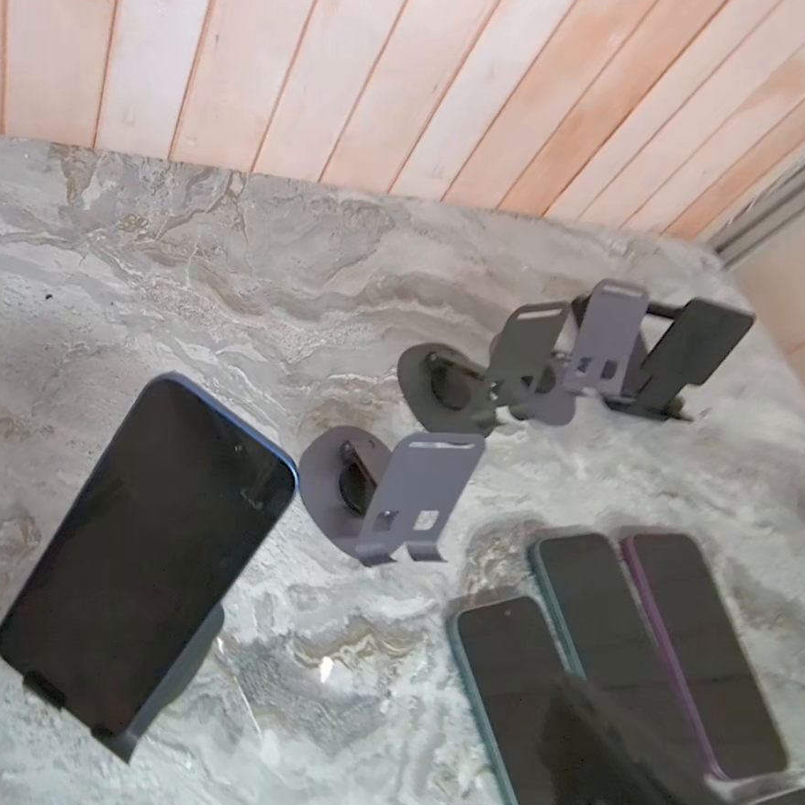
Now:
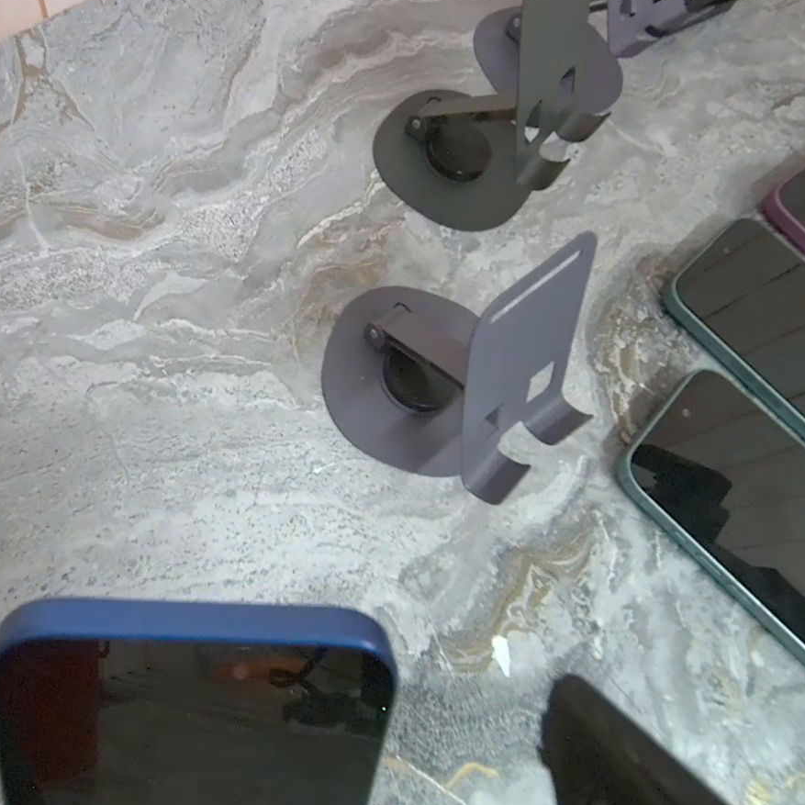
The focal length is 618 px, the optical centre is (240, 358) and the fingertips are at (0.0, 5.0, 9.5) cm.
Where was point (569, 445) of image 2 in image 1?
[428, 583]
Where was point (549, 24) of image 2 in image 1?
[521, 341]
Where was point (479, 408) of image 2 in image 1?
[381, 505]
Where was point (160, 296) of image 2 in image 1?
[236, 351]
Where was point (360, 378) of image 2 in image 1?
[326, 468]
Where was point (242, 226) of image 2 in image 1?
[303, 346]
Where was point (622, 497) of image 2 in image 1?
[445, 636]
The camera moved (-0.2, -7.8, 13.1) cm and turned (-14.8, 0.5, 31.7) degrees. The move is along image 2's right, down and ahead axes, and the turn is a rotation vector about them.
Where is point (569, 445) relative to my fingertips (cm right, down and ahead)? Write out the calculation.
Match in image 1: (428, 583)
Lens distortion: small, but non-square pixels can throw off triangulation
Depth by eye ~ 26.4 cm
Right of the camera ~ 14.1 cm
Down from the camera ~ 3.5 cm
From the fingertips = (right, down, depth) - fingertips = (14.1, 3.5, 26.4) - (0.0, 5.0, 9.5) = (14.1, -1.5, 16.9) cm
Between the fingers? no
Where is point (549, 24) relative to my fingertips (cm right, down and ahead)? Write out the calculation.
Match in image 1: (521, 341)
Lens distortion: small
With the camera's turn undone = (521, 341) rotated by (14.8, -0.5, -31.7) degrees = (436, 27)
Shift in x = 436 - 549 = -113 px
Pixels from centre = 436 - 240 = 196 px
Depth = (focal length * move right - pixels from centre * move ahead) / shift = (618 * (-0.2) - 196 * 13.1) / (-113) = (-123.6 - 2567.6) / (-113) = -2691.2 / (-113) = 23.8 cm
Right of the camera ~ 11.9 cm
Down from the camera ~ -12.1 cm
From the fingertips = (right, down, depth) - fingertips = (11.9, -12.1, 23.8) - (0.0, 5.0, 9.5) = (11.9, -17.1, 14.3) cm
Between the fingers? no
